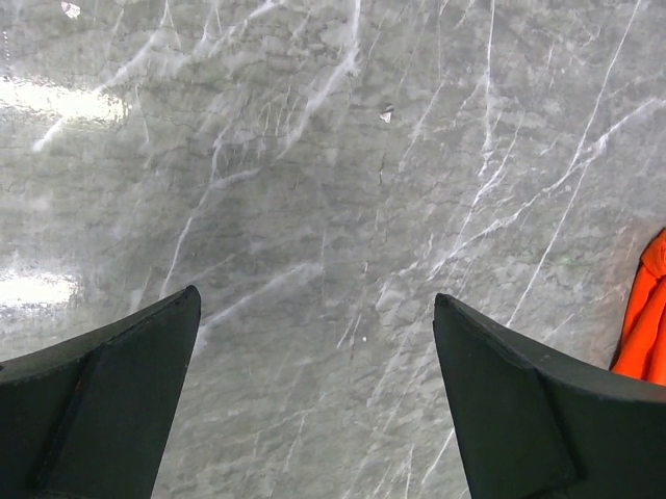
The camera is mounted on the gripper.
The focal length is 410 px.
<question>How far is the spot at pixel (186, 268) from where the picture was taken, in inches? No need to be exact.</question>
<answer>9</answer>
<question>How far is the spot at pixel (138, 108) from where the picture was taken, in inches? No need to be exact.</question>
<answer>8</answer>
<question>How far is the spot at pixel (110, 264) from where the picture was taken, in inches? No need to be exact.</question>
<answer>9</answer>
<question>How far is the spot at pixel (617, 34) from where the picture was taken, in inches? No need to be exact.</question>
<answer>13</answer>
